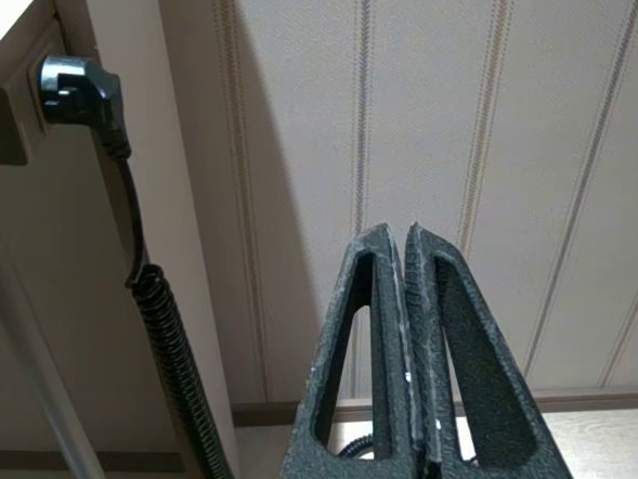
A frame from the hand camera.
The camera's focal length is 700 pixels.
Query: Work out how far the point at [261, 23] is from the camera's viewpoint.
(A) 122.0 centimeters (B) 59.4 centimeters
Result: (B)
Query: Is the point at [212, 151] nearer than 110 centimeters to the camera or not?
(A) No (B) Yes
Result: (B)
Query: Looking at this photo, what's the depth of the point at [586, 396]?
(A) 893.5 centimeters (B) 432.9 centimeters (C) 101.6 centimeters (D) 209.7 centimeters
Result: (C)
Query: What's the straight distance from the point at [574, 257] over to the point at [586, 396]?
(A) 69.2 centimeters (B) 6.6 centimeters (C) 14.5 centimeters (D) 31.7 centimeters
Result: (D)
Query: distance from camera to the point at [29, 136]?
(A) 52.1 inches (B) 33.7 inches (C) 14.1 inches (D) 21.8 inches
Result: (C)
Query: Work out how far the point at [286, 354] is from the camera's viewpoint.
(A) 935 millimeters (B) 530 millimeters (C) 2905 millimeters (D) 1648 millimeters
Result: (A)
